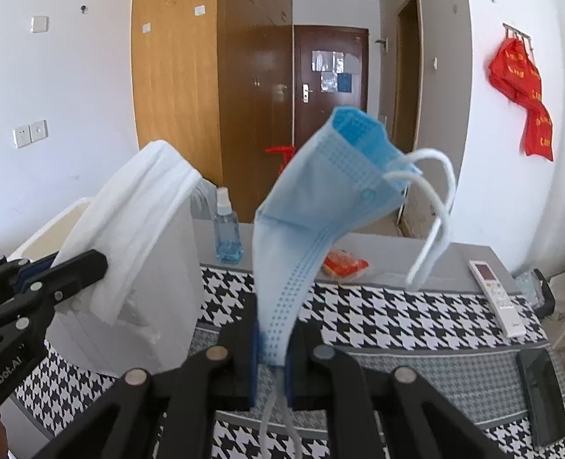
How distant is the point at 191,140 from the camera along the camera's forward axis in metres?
1.393

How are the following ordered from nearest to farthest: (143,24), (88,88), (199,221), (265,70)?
(199,221)
(88,88)
(143,24)
(265,70)

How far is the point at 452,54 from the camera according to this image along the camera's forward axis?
0.996m

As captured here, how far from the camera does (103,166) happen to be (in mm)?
1189

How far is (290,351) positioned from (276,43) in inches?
113.98

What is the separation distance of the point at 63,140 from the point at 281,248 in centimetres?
135.9

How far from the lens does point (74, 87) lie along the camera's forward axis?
2.787 ft

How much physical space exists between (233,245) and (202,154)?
1.146m

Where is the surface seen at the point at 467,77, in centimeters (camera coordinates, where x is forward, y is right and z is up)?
(88.8, 90.3, 73.0)

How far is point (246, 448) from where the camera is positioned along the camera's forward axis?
185 millimetres

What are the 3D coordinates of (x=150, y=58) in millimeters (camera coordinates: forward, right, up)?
(1167, -751, 996)

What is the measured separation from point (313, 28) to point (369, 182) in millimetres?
3925

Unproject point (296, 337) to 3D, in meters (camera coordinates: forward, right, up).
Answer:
(0.087, 0.005, -0.037)

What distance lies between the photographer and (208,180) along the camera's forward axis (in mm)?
1501

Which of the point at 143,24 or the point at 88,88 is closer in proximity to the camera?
the point at 88,88

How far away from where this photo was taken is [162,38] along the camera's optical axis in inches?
43.30

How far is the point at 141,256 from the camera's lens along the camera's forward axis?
0.146m

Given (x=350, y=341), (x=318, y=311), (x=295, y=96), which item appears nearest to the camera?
(x=350, y=341)

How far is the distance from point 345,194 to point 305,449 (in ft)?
0.783

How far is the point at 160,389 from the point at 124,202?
0.115 meters

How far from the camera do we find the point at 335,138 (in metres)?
0.079

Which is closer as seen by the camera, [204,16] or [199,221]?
[199,221]

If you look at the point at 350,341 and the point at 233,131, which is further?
the point at 233,131
